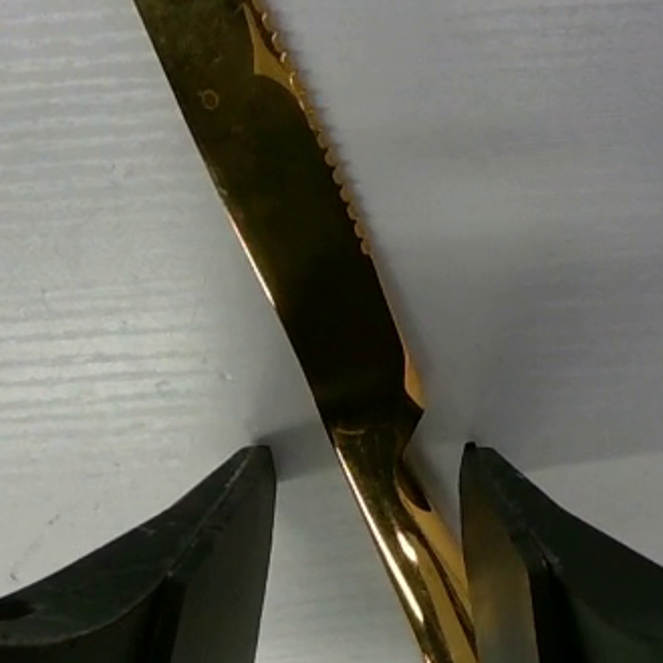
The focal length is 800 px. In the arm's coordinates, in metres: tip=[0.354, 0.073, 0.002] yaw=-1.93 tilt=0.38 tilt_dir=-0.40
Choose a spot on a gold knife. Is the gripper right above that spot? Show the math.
Gold knife: pixel (271, 134)
Where the gripper would land: (363, 462)
Offset right in the picture ≈ -0.012 m
Offset up in the picture ≈ 0.062 m
Picture right, in the arm's axes = (cos(yaw), sin(yaw)) = (cos(-1.93), sin(-1.93)) = (-0.352, -0.936)
Picture up, in the arm's axes = (-sin(yaw), cos(yaw)) = (0.936, -0.352)
Move = offset right * picture right + offset up * picture up = -0.012 * (-0.352, -0.936) + 0.062 * (0.936, -0.352) = (0.062, -0.011) m
Goal = tip + move = (0.354, 0.073) + (0.062, -0.011) = (0.416, 0.062) m
Distance to move = sqrt(0.062^2 + (-0.011)^2) = 0.063 m
Lined up (within 0.02 m)? 0.063 >= 0.02, so no
